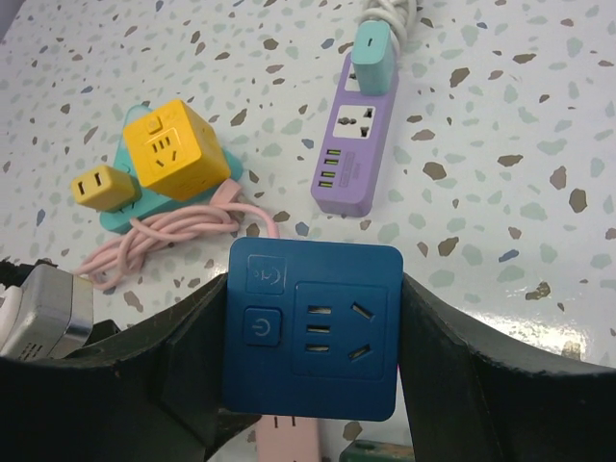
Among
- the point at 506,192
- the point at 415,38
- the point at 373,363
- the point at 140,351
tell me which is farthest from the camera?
the point at 415,38

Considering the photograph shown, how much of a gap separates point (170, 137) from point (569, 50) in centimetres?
35.8

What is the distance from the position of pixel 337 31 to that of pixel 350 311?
1.276 feet

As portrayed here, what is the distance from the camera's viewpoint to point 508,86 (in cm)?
34.2

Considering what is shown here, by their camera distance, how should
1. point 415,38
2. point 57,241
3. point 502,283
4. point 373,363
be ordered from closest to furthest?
point 373,363 → point 502,283 → point 415,38 → point 57,241

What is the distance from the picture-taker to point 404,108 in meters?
0.364

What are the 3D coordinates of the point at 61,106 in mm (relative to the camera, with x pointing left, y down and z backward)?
(346, -177, -508)

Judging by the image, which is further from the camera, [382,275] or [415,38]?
[415,38]

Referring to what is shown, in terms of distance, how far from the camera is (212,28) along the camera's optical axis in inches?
18.77

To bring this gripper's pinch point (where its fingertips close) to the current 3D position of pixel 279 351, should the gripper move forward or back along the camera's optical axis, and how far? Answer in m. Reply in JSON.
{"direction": "back", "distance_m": 0.027}

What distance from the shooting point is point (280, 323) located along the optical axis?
124 mm

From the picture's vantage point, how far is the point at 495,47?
359 millimetres

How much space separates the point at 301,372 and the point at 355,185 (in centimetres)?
21.8

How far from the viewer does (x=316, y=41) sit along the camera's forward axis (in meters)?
0.422

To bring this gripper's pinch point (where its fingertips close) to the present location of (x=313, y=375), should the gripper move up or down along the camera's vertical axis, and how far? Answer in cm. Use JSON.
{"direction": "down", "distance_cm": 2.7}

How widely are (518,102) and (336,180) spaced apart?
7.03 inches

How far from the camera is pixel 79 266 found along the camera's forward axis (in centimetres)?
40.8

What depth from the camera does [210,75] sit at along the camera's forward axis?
45.0 cm

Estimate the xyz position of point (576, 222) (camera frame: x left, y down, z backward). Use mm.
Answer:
(-202, -11, -290)

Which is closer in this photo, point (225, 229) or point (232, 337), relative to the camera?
point (232, 337)

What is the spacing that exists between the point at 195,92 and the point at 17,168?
0.870ft

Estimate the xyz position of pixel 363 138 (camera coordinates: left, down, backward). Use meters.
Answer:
(-0.042, -0.086, -0.330)

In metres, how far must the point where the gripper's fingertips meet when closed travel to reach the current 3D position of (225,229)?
0.210

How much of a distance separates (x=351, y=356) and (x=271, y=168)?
0.287 metres

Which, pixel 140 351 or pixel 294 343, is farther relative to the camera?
pixel 294 343

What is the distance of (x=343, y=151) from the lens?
1.086ft

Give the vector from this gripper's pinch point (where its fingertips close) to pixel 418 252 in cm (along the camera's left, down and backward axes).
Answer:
(-8.7, -0.5, -16.7)
